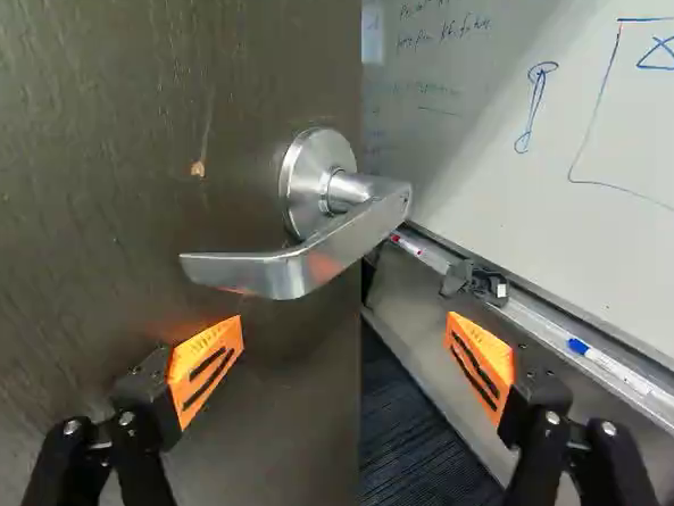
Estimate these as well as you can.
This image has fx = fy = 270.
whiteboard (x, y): 532,112
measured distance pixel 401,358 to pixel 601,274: 88.3 centimetres.
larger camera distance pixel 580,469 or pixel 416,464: Pixel 416,464.
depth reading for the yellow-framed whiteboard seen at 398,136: Not in view.
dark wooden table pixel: Dark wooden table not visible.
